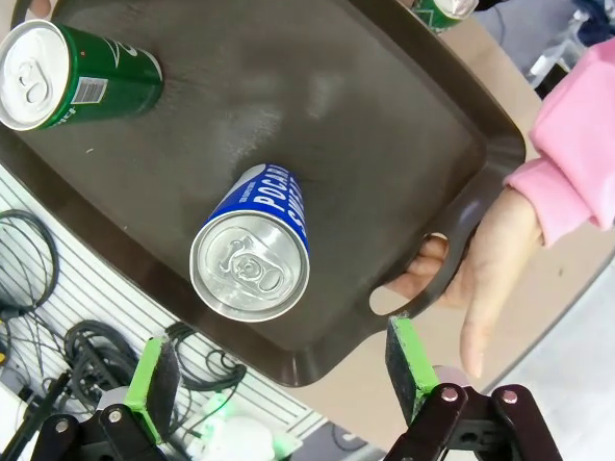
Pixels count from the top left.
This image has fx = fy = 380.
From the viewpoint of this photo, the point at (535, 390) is 146.6 cm away.
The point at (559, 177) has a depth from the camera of 21.7 cm.
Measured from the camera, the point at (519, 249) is 22.3 cm away.
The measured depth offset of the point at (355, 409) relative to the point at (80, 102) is 44.5 cm.
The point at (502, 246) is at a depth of 22.6 cm.
